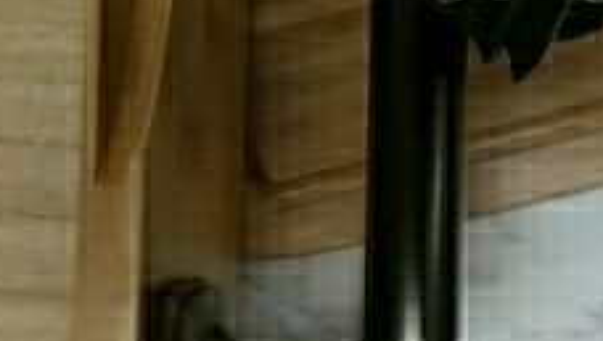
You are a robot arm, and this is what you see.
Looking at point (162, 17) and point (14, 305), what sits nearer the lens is point (162, 17).
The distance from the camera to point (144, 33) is 6.5 inches.
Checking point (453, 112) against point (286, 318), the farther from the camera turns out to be point (286, 318).
